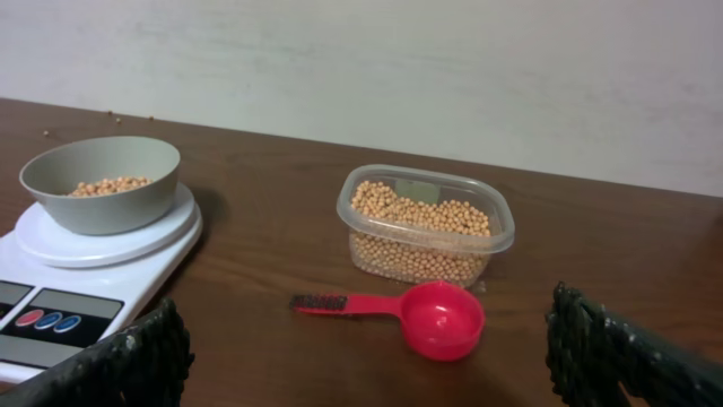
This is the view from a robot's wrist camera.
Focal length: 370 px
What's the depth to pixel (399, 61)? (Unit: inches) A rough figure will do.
22
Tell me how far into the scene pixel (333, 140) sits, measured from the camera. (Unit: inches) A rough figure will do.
25
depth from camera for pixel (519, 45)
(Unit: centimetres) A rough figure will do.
52
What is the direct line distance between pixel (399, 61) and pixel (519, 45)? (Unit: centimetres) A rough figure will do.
17
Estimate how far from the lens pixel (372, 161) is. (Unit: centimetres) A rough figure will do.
58
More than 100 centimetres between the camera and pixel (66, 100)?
no
